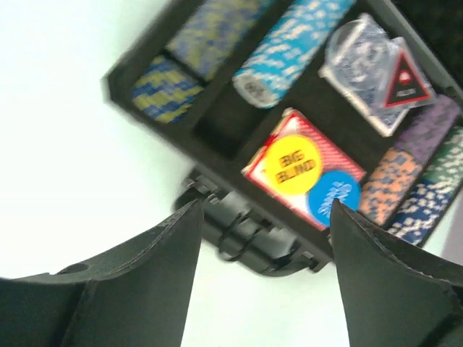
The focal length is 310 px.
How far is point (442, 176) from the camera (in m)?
0.309
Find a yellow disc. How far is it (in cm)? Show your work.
Location: (292, 159)
Endpoints: (292, 135), (292, 194)
Apparent size = 194 − 135 = 59 px
Real size ≈ 4.9 cm
Distance from the camera = focal length × real size / apparent size = 310 × 4.9 / 59 = 25.7 cm
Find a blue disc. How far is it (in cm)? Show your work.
Location: (337, 186)
Endpoints: (309, 210), (356, 182)
Apparent size = √((356 − 309)² + (210 − 182)²) = 55 px
Real size ≈ 5.0 cm
Distance from the camera = focal length × real size / apparent size = 310 × 5.0 / 55 = 28.2 cm
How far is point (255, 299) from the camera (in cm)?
33.8
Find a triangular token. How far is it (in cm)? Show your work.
Location: (407, 90)
Endpoints: (397, 54), (408, 102)
Apparent size = √((408 − 397)² + (102 − 54)²) = 49 px
Real size ≈ 4.3 cm
Distance from the camera = focal length × real size / apparent size = 310 × 4.3 / 49 = 27.2 cm
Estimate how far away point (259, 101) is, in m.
0.262
